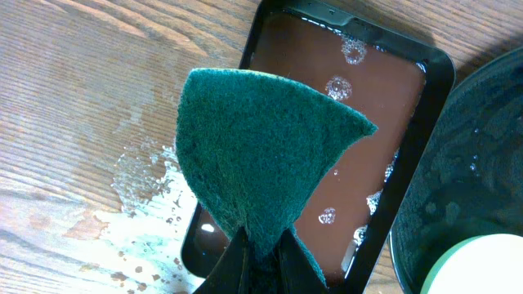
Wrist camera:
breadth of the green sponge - 2.3 inches
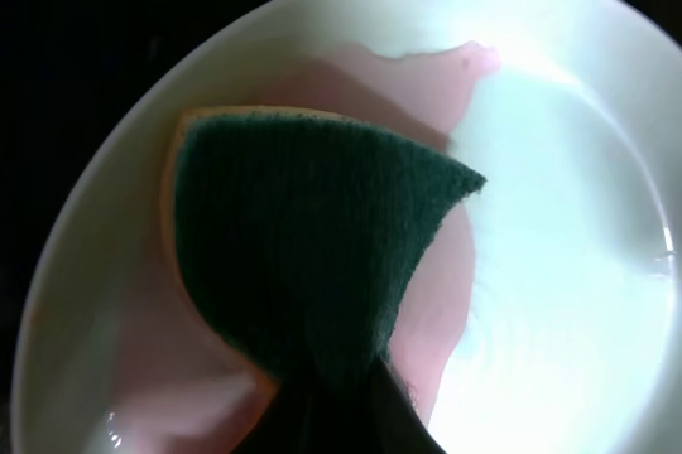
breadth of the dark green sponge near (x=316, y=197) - 2.3 inches
